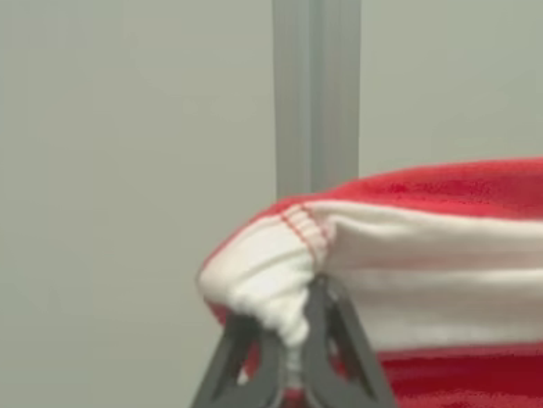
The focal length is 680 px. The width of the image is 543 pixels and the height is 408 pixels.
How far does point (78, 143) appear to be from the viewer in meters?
0.462

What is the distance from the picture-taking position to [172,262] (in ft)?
1.672

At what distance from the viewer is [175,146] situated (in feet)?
1.608

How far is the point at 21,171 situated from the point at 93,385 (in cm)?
17.1

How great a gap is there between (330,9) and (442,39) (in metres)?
0.110

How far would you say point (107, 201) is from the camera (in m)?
0.479

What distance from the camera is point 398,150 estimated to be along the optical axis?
57.6 cm

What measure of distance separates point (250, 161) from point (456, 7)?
0.218 m

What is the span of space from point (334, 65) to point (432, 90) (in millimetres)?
99

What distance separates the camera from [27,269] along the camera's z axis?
46.6cm

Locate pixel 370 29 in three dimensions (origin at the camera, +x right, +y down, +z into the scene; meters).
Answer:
(0.078, -0.136, 0.542)

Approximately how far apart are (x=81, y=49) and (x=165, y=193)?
114mm

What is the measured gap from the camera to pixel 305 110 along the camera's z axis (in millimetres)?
528

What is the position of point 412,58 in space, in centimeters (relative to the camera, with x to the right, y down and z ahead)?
(11.5, -11.8, 56.3)

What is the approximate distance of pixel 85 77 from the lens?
1.488 feet

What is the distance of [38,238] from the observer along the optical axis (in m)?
0.465

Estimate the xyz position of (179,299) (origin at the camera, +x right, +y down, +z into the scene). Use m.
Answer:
(-0.070, 0.073, 0.519)
